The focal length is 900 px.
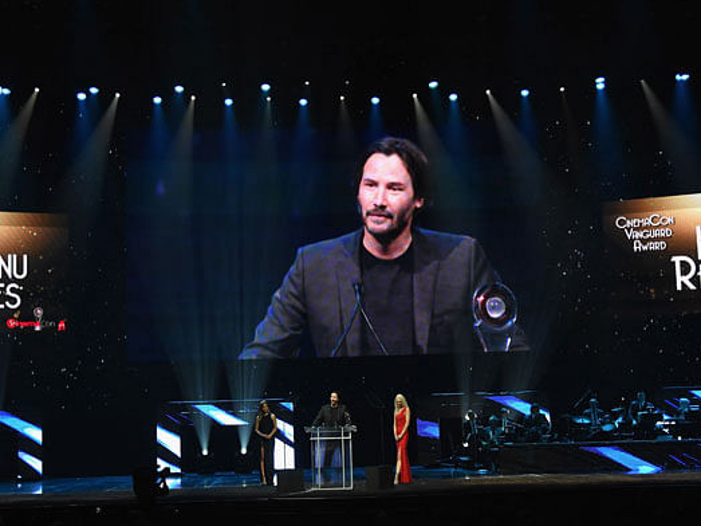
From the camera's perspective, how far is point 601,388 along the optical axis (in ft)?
54.2

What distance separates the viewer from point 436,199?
16471mm

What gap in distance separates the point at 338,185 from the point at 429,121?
2191mm

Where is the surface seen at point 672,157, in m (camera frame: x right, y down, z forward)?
(5.96, -1.95, 16.73)

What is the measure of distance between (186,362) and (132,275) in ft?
6.10

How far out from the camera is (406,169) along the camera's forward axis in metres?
16.4

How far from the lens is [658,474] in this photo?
12.2 m

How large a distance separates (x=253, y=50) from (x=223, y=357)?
214 inches

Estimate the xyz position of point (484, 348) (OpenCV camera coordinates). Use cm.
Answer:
(235, 149, 1577)

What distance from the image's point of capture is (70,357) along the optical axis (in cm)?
1640

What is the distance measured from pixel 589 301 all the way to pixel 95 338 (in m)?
9.14

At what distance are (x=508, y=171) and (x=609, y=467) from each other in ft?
20.1

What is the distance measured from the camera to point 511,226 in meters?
16.5

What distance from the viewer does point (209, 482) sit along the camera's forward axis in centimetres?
1420

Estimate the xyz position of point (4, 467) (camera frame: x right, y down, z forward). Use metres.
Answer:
(-6.20, 3.67, 15.95)

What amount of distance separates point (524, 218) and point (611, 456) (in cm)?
510

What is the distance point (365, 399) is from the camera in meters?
16.5

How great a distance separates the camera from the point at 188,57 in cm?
1485
